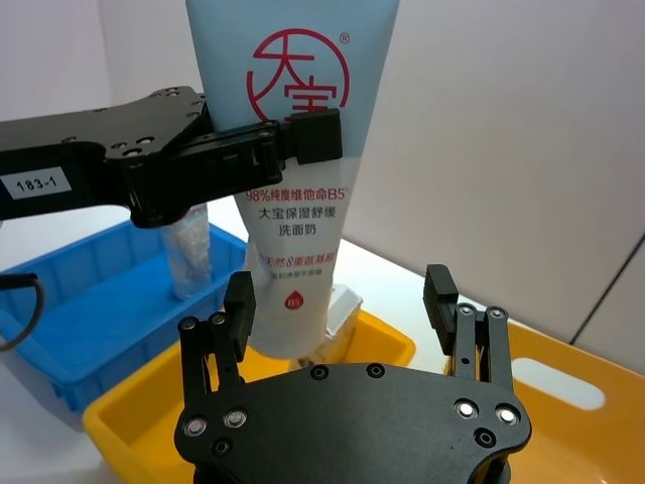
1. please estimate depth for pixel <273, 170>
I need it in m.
roughly 0.131 meters
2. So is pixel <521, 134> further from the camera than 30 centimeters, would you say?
yes
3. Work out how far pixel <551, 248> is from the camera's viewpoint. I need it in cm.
roughly 50.3 centimeters
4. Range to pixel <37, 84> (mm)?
roughly 747 millimeters
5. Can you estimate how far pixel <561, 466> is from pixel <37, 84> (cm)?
roughly 100.4 centimeters
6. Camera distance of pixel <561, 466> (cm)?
roughly 38.4 centimeters
